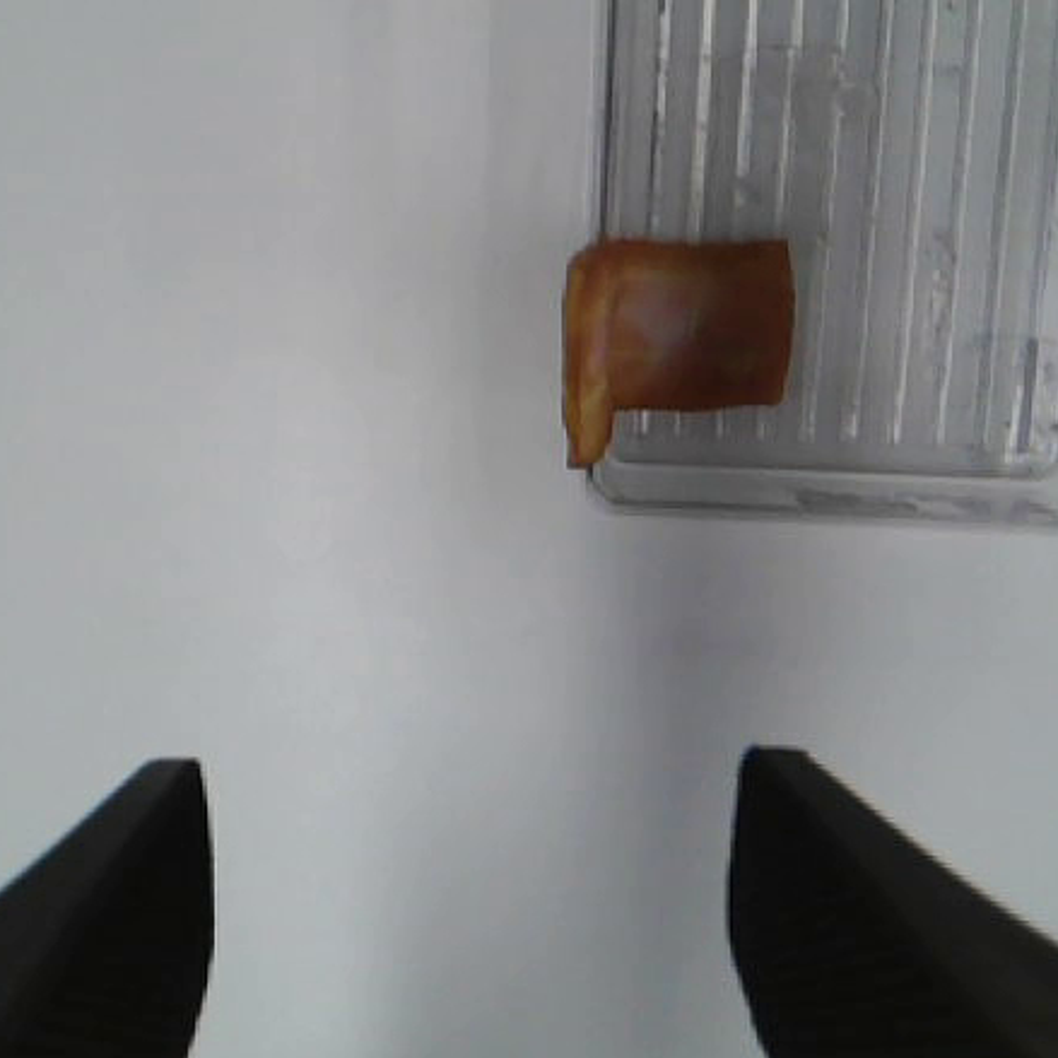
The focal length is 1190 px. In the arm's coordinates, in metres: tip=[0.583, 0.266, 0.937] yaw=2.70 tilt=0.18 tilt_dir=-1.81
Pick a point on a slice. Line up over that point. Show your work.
Slice: pixel (676, 326)
Where the gripper would land: (480, 504)
Offset right in the image ≈ 0.049 m
Offset up in the image ≈ 0.048 m
Image right, in the arm's axes = (cos(yaw), sin(yaw)) = (cos(2.70), sin(2.70)) = (-0.904, 0.427)
Image up, in the arm's axes = (-sin(yaw), cos(yaw)) = (-0.427, -0.904)
Move = offset right · image right + offset up · image up = 0.049 · (-0.904, 0.427) + 0.048 · (-0.427, -0.904) = (-0.065, -0.022) m
Target = tip + move = (0.583, 0.266) + (-0.065, -0.022) = (0.518, 0.244) m
Length of the move = √((-0.065)² + (-0.022)²) = 0.069 m
Lined up to begin with (within 0.02 m)? 0.069 ≥ 0.02, so no
